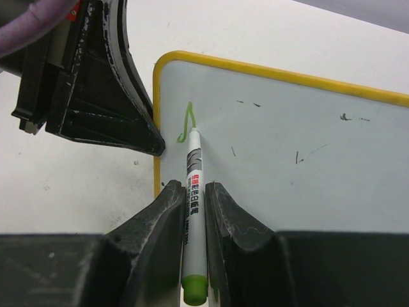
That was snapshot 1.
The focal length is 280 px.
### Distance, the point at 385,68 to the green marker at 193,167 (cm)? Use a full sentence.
The distance separating the point at 385,68 and the green marker at 193,167 is roughly 43.6cm.

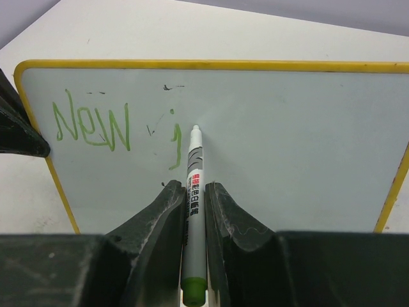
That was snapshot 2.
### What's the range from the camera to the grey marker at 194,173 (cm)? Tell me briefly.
The grey marker at 194,173 sits 15.5cm from the camera.

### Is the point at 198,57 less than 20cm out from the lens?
No

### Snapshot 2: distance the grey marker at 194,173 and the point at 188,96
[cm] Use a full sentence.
The 3D distance between the grey marker at 194,173 and the point at 188,96 comes to 7.2cm.

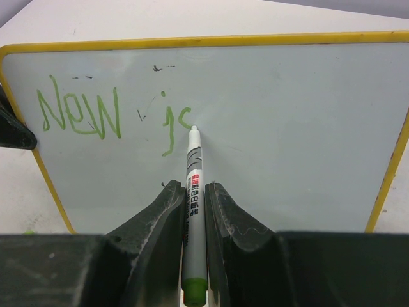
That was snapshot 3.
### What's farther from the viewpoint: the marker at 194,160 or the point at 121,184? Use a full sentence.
From the camera's viewpoint, the farther of the marker at 194,160 and the point at 121,184 is the point at 121,184.

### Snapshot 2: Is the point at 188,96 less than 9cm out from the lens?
No

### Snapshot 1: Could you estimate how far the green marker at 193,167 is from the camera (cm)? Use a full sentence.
The z-distance from the camera to the green marker at 193,167 is 16.4cm.

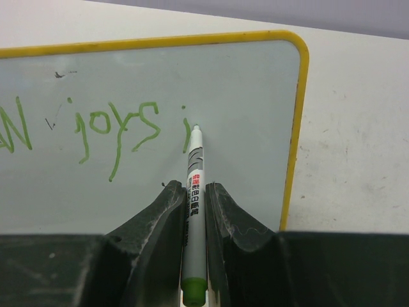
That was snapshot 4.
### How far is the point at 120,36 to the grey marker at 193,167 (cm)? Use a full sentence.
The distance separating the point at 120,36 and the grey marker at 193,167 is roughly 47.4cm.

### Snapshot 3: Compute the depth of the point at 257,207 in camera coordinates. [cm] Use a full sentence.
The range from the camera to the point at 257,207 is 24.5cm.

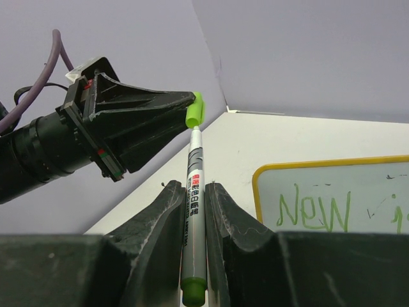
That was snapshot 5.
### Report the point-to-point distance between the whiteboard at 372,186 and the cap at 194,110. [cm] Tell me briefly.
The whiteboard at 372,186 and the cap at 194,110 are 18.2cm apart.

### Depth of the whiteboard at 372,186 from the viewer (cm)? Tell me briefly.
The scene depth at the whiteboard at 372,186 is 25.9cm.

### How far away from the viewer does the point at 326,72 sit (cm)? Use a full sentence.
The distance between the lens and the point at 326,72 is 68.3cm.

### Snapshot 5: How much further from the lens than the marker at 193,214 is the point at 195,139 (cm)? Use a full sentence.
The camera's distance to the point at 195,139 is greater than its distance to the marker at 193,214 by 6.7cm.

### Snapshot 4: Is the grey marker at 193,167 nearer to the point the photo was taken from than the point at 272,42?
Yes

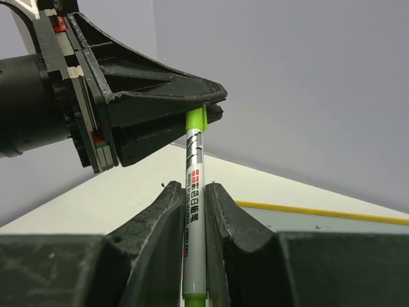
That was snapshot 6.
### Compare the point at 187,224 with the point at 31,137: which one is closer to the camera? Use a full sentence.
Of the point at 31,137 and the point at 187,224, the one nearer the lens is the point at 187,224.

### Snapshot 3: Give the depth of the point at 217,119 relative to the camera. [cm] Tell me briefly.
Measured from the camera, the point at 217,119 is 20.7cm away.

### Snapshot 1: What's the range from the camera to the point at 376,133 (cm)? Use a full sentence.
The photo places the point at 376,133 at a depth of 16.9cm.

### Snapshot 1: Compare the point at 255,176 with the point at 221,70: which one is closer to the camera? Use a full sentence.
For the point at 255,176 versus the point at 221,70, closer to the camera is the point at 221,70.

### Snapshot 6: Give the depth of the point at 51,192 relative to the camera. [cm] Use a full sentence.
The range from the camera to the point at 51,192 is 68.2cm.

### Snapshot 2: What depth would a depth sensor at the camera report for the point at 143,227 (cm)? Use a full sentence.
The range from the camera to the point at 143,227 is 8.1cm.

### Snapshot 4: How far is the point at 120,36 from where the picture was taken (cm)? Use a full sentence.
The range from the camera to the point at 120,36 is 53.3cm.

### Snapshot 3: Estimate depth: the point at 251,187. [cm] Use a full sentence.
The camera sees the point at 251,187 at a depth of 23.5cm.

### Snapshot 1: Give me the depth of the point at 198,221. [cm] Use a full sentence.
The range from the camera to the point at 198,221 is 11.5cm.

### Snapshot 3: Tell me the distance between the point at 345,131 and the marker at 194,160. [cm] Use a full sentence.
The distance separating the point at 345,131 and the marker at 194,160 is roughly 10.9cm.

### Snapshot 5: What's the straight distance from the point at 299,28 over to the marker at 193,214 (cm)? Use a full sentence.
A straight line from the point at 299,28 to the marker at 193,214 would be 67.1cm long.

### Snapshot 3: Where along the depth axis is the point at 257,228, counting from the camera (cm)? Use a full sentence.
The estimated depth of the point at 257,228 from the camera is 8.2cm.

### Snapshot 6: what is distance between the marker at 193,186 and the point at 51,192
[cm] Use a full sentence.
As the crow flies, the marker at 193,186 to the point at 51,192 is 66.7cm.

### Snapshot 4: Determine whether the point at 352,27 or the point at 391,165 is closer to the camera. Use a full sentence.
Of the point at 352,27 and the point at 391,165, the one in front from the camera's view is the point at 391,165.

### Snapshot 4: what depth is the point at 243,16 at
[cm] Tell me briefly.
The camera is separated from the point at 243,16 by 58.0cm.

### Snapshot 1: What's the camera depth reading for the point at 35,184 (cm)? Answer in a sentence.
The distance from the camera to the point at 35,184 comes out to 38.4cm.

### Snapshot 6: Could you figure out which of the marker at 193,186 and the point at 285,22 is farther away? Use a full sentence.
When the marker at 193,186 and the point at 285,22 are compared by camera distance, the farther is the point at 285,22.

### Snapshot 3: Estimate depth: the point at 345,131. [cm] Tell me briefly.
The point at 345,131 appears at a camera distance of 19.3cm.

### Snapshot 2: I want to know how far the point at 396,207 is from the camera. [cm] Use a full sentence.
In camera coordinates, the point at 396,207 has a depth of 32.1cm.

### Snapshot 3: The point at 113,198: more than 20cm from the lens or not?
Yes

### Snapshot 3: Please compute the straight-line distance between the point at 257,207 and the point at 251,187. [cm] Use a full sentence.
Taking depth into account, the point at 257,207 and the point at 251,187 are 2.3cm apart.

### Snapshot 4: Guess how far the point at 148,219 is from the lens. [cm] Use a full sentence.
Along the camera's viewing axis, the point at 148,219 is 8.9cm out.

